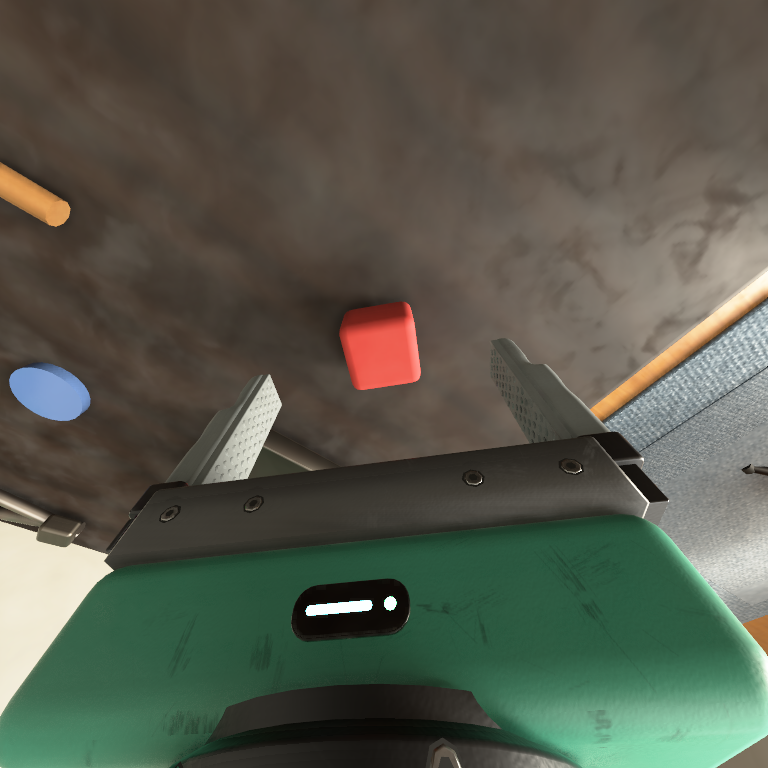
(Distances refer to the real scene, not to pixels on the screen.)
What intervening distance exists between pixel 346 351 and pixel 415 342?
4.1cm

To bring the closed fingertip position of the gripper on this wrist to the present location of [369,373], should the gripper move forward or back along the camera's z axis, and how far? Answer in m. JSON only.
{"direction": "forward", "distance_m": 0.032}

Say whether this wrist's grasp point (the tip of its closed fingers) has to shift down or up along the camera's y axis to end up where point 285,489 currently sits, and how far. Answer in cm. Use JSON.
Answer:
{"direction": "down", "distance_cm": 3.0}

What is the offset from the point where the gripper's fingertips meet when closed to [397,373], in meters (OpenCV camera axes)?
(0.010, -0.001, 0.033)

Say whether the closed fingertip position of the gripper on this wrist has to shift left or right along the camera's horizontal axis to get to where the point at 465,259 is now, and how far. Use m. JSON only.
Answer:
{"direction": "right", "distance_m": 0.053}

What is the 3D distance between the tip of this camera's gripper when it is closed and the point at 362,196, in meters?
0.103

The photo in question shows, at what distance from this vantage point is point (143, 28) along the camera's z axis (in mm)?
146

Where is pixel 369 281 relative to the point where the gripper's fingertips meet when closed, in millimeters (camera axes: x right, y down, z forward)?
(-7, -61, 41)

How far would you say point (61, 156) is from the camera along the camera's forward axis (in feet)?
0.561

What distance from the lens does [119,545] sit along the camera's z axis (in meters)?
0.070

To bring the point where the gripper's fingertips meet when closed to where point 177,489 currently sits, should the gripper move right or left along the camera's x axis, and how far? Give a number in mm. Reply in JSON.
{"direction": "left", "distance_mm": 51}

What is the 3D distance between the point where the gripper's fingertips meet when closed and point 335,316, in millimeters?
74

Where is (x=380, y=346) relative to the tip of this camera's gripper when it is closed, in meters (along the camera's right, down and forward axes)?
(0.000, -0.017, 0.023)

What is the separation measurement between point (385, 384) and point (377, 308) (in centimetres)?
4.8

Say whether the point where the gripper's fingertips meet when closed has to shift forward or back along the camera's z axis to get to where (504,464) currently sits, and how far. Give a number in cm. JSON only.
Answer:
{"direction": "back", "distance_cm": 9.3}

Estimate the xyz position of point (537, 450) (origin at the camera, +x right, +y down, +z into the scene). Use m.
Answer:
(0.035, 0.015, 0.074)

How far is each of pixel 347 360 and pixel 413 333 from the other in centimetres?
4.3

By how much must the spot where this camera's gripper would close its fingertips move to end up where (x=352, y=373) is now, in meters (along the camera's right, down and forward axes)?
(-0.017, -0.001, 0.033)

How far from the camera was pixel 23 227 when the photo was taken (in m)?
0.188

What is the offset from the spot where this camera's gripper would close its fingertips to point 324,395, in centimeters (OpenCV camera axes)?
(-4.5, 1.4, 8.6)
